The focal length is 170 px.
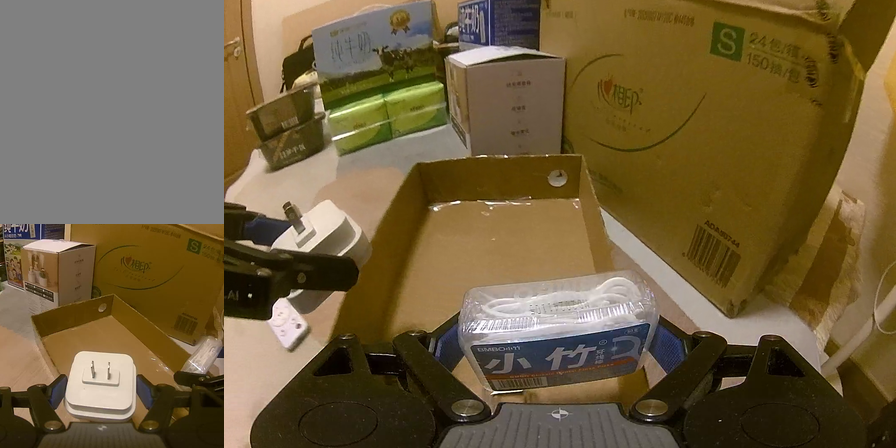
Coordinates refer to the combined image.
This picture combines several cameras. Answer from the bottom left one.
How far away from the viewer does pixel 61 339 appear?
0.350 metres

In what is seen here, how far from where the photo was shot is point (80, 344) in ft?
1.146

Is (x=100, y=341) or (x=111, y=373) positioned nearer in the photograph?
(x=111, y=373)

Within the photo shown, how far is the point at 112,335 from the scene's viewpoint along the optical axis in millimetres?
387

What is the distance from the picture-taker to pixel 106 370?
132 mm

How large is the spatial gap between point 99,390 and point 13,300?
46.5 cm

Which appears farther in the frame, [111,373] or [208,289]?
[208,289]

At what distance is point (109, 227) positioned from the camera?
1.074ft

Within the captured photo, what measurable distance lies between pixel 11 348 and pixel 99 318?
0.228m

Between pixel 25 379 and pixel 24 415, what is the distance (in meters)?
0.072

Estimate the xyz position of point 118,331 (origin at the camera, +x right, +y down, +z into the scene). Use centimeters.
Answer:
(1.6, -1.1, 40.1)

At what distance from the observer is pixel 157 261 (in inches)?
12.96

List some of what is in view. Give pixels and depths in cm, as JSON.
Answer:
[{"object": "white plug adapter", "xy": [101, 385], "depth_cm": 12.4}, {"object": "floss box", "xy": [203, 354], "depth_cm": 19.3}, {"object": "open shallow cardboard tray", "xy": [73, 314], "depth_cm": 36.2}]

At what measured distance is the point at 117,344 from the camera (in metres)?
0.368

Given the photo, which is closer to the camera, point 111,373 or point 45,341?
point 111,373

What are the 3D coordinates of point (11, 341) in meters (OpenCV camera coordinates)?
(-0.225, 0.011, 0.326)

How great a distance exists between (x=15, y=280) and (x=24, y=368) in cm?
38.7

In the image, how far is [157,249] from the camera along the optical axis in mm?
312
